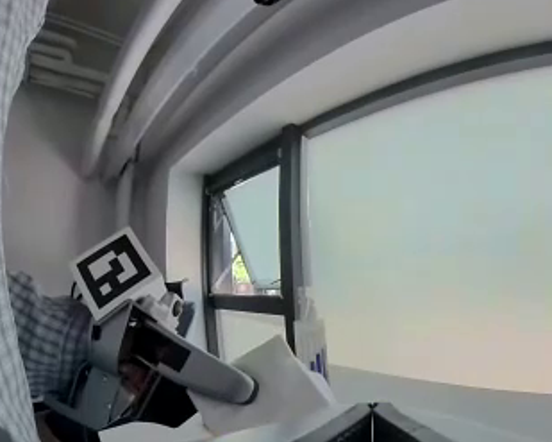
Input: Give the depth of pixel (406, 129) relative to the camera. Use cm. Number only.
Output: 96.1
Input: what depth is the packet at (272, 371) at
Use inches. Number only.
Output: 8.8
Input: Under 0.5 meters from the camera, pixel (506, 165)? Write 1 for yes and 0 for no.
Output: 0
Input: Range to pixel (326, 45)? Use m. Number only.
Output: 0.898
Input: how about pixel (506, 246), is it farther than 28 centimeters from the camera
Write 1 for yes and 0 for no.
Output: 1
